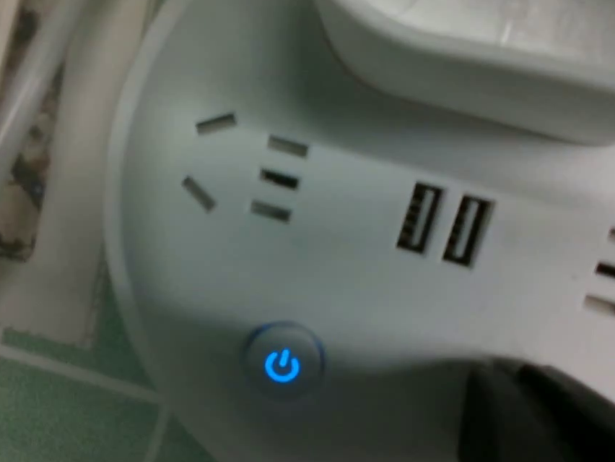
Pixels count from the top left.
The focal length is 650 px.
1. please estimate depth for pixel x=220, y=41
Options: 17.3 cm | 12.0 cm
12.0 cm
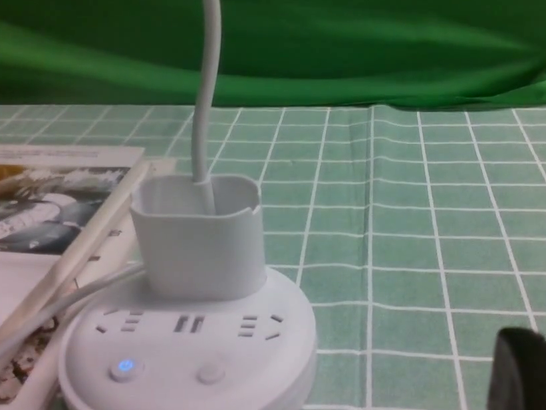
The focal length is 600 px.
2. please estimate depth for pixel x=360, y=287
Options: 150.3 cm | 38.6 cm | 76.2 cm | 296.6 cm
38.6 cm
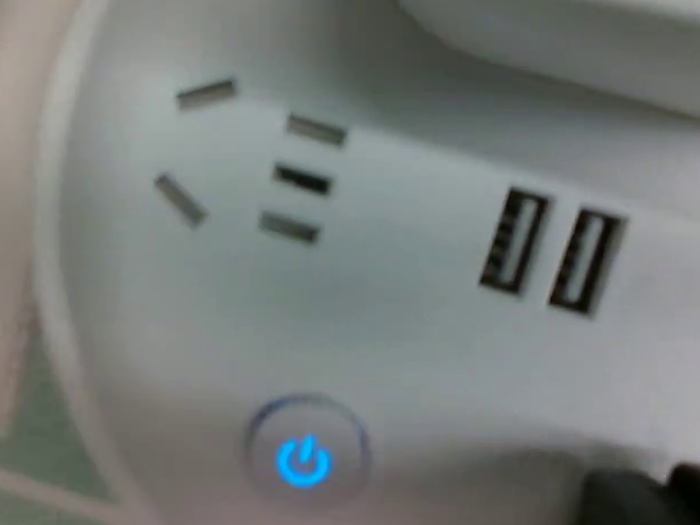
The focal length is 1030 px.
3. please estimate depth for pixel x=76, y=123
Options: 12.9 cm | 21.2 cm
12.9 cm
